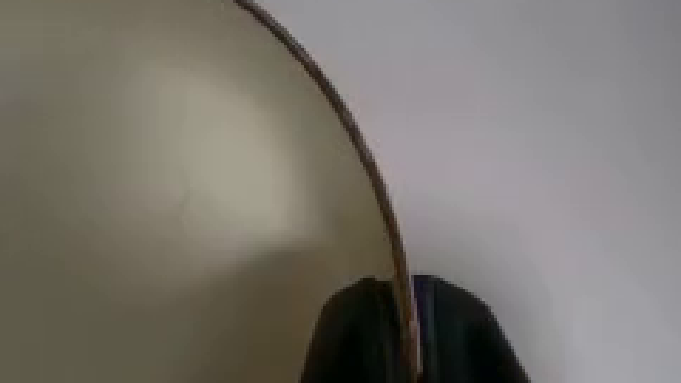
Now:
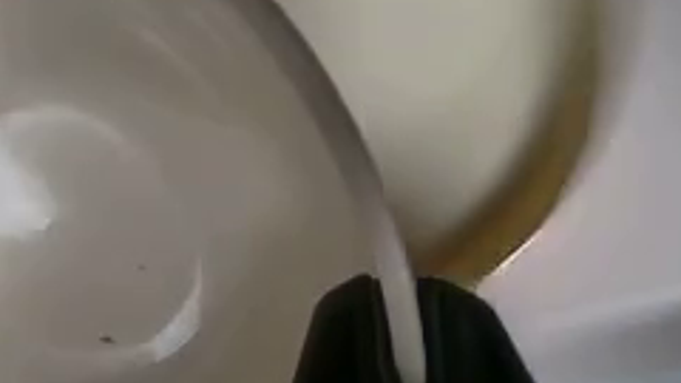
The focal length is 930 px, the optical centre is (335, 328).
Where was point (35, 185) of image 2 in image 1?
out of view
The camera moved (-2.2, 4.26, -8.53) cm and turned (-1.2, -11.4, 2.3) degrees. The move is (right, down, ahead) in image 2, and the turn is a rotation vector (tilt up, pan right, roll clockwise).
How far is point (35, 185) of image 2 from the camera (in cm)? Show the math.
Same point in image 1: out of view, so can't triangulate
Estimated depth ≈ 17.7 cm
